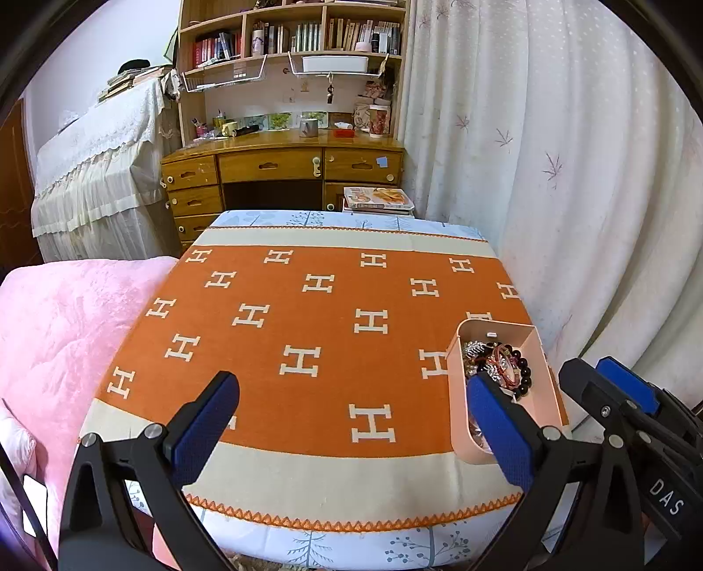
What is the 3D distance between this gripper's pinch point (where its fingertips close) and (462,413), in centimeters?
17.8

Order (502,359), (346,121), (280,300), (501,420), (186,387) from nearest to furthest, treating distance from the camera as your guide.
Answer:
(501,420) < (186,387) < (502,359) < (280,300) < (346,121)

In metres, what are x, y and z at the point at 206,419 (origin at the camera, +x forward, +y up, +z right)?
(0.078, -0.042, -0.050)

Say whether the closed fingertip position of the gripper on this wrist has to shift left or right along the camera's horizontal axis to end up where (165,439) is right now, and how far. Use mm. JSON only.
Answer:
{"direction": "left", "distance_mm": 57}

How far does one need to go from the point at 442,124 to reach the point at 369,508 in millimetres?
929

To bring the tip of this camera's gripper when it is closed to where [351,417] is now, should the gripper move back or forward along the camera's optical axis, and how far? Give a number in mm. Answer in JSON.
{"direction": "forward", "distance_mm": 143}

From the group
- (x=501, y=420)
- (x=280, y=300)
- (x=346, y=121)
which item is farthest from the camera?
(x=346, y=121)

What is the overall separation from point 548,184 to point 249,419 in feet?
1.788

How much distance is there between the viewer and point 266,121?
4.337 ft

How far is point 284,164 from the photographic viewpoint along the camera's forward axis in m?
1.057

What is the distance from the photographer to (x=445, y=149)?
715mm

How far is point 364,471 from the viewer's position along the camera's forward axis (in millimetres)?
228

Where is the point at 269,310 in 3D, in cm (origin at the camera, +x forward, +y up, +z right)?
(38.3, -1.9, -11.9)

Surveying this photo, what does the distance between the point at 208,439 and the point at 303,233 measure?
51.1 centimetres

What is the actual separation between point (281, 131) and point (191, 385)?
145.3 cm

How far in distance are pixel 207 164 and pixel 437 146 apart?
0.994 m

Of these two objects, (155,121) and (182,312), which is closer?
(182,312)

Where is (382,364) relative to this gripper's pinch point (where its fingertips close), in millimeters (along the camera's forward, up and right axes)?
(195, -48, 39)

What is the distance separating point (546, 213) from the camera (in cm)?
34.5

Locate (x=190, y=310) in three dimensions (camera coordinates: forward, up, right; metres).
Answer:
(0.373, -0.020, -0.253)

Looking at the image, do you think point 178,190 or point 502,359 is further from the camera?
point 178,190

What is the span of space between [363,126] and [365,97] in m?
0.188

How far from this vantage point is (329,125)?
1.360m

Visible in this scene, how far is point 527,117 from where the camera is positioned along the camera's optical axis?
0.326 meters

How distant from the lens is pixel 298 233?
0.546 meters

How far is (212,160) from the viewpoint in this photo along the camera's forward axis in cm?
100.5

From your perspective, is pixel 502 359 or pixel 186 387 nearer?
pixel 186 387
